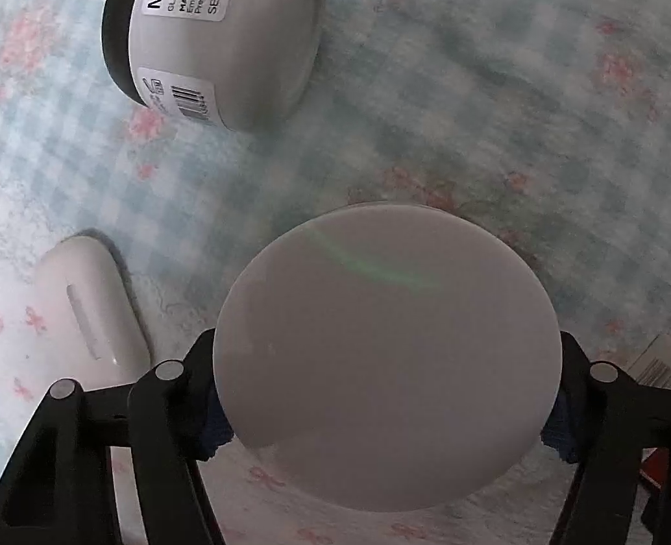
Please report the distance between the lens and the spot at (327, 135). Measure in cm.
10.0
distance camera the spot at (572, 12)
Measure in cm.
8.4
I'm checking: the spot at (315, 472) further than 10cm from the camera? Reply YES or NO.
NO
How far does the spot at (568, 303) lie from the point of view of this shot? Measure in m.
0.098
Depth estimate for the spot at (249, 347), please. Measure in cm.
7.8
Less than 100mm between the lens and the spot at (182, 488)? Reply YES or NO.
YES
